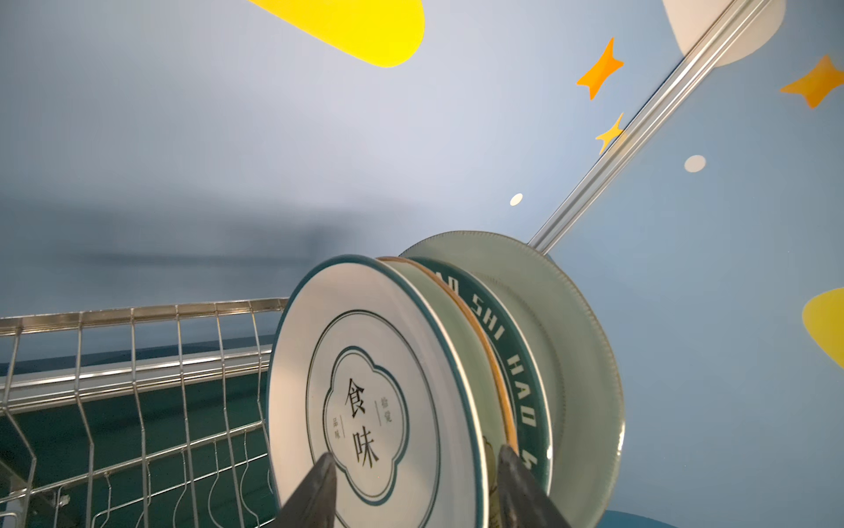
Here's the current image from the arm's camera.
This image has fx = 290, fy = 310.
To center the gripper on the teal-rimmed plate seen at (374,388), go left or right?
Left.
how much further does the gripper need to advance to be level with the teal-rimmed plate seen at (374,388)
5.9 cm.
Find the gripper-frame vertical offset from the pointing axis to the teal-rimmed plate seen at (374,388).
Down by 3.3 cm.
